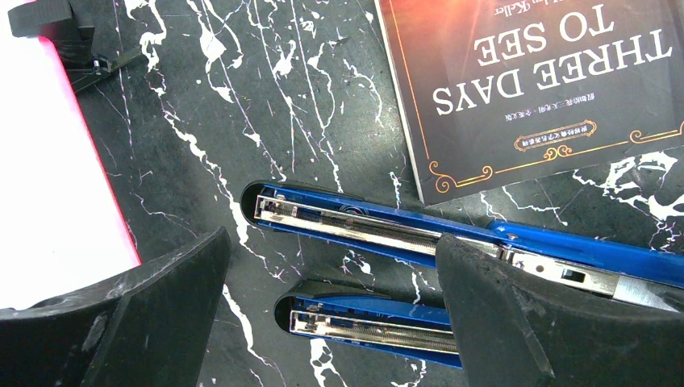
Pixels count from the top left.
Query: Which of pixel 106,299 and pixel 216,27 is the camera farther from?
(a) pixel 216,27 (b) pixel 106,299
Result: a
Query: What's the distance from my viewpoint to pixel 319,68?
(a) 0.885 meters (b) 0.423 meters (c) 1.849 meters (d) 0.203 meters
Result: d
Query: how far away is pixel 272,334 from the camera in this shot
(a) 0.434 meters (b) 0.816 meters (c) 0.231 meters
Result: c
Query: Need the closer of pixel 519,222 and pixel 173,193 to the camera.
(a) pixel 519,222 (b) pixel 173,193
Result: a
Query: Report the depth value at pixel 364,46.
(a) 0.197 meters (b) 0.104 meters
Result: a
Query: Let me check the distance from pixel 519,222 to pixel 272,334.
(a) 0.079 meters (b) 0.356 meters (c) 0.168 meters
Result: c
